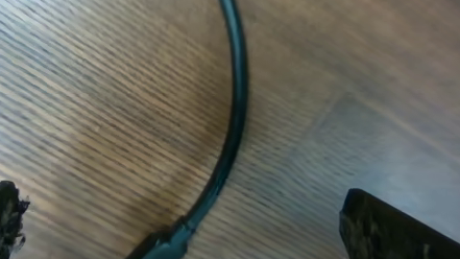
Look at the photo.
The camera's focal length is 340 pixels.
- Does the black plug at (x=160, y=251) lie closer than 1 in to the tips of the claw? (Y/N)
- N
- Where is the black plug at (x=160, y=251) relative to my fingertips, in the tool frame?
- 0.3 in left, 1.4 in down and 0.5 in forward
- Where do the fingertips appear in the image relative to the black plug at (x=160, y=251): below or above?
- above
